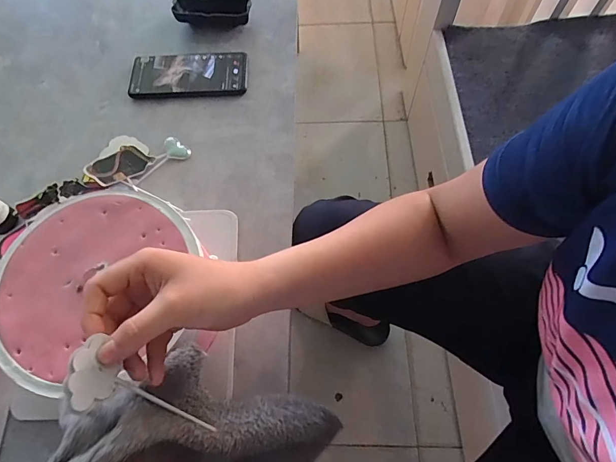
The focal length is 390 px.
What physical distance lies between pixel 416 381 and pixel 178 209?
24.48 inches

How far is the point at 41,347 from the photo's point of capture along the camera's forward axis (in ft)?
0.964

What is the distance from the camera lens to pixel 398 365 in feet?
2.670

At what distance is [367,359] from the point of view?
0.817 m

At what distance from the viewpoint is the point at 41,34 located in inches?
22.25

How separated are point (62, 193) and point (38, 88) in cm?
19.1

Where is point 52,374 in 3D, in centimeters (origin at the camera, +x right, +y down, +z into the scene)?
(-19.5, 11.0, 28.6)

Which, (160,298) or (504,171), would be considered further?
(504,171)

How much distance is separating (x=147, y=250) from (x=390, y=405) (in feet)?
2.299

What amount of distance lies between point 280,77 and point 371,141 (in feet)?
2.042

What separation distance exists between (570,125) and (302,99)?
3.080ft

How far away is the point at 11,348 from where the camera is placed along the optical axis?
293 millimetres

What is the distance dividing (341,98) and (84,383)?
1.070 meters

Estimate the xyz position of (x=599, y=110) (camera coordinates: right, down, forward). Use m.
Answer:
(0.159, -0.066, 0.220)

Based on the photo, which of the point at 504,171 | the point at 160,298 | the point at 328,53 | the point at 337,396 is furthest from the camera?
the point at 328,53

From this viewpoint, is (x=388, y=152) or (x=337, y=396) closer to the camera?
(x=337, y=396)

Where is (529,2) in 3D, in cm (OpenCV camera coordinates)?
(67.0, -69.1, 121.4)

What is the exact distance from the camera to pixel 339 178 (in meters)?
1.031

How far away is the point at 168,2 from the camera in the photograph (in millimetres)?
573

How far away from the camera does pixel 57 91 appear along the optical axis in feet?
1.697

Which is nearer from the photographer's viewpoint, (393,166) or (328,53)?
(393,166)

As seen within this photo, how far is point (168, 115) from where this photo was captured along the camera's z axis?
1.625 feet

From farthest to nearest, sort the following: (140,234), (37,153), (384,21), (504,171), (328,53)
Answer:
(384,21), (328,53), (37,153), (140,234), (504,171)
